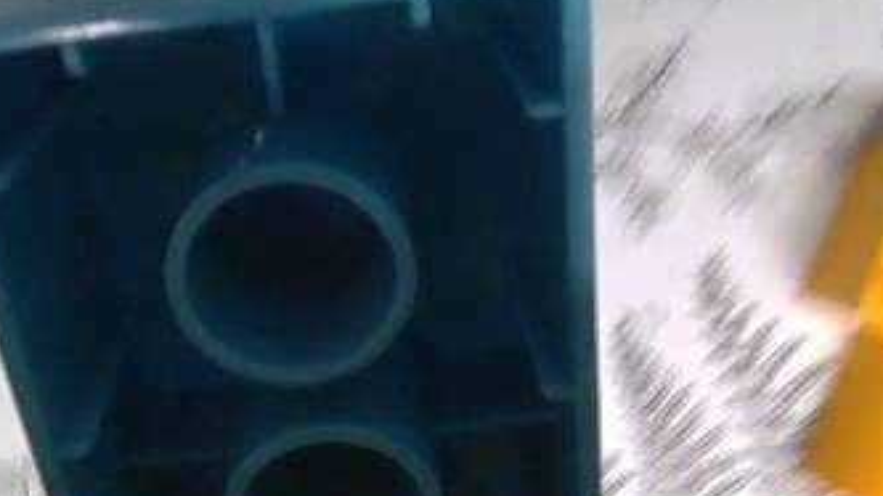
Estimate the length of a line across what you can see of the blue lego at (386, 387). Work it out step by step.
Actual size ≈ 3.7 cm
Endpoints: (17, 396), (595, 382)
Apparent size = √((595 − 17)² + (396 − 382)²) = 578 px
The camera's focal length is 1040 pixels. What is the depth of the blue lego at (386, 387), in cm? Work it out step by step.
Depth = focal length × actual size / apparent size = 1040 × 3.7 / 578 = 6.7 cm
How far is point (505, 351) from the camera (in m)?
0.083
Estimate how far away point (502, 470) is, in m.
0.084
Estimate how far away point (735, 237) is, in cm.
19.4
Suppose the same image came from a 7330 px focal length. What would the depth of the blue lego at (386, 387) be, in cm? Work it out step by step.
Depth = focal length × actual size / apparent size = 7330 × 3.7 / 578 = 46.9 cm
